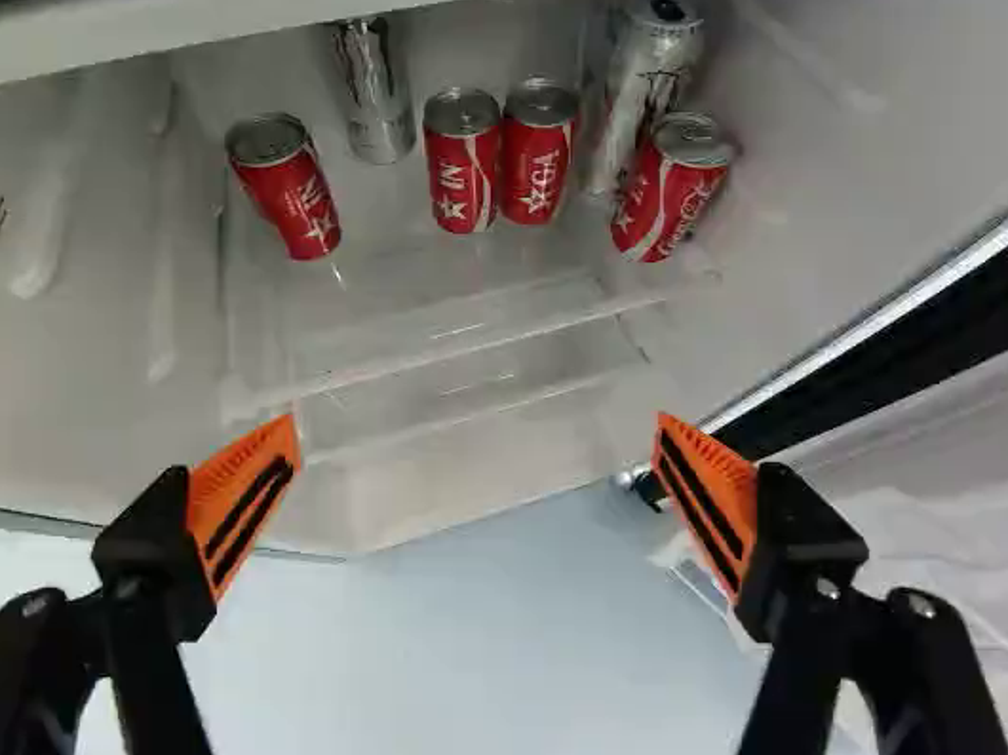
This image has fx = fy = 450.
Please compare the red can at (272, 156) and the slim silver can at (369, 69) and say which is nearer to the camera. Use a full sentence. When the red can at (272, 156) and the slim silver can at (369, 69) are compared by distance to the camera, the closer is the red can.
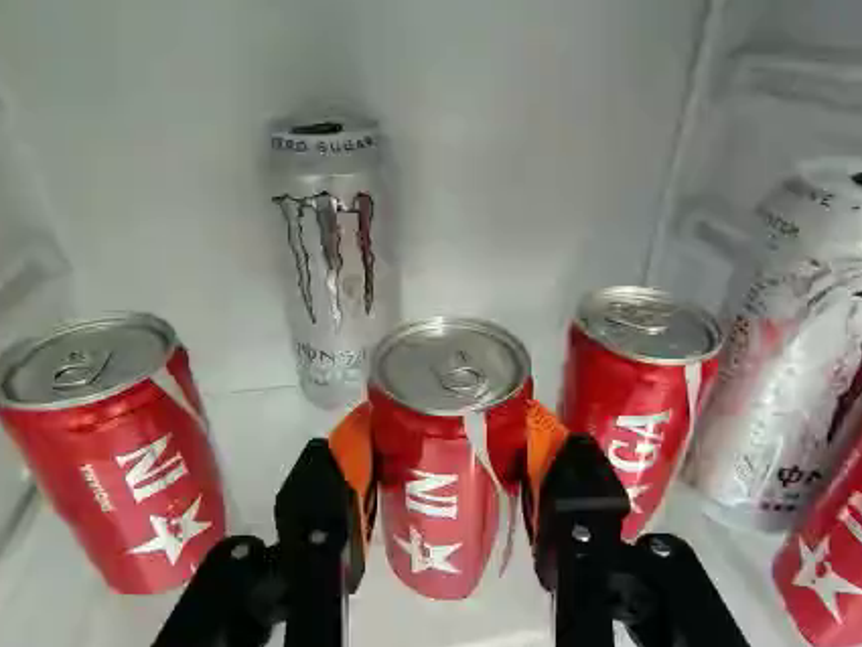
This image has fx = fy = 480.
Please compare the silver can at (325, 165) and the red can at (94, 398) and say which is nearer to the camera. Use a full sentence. When the silver can at (325, 165) and the red can at (94, 398) are compared by distance to the camera, the closer is the red can.
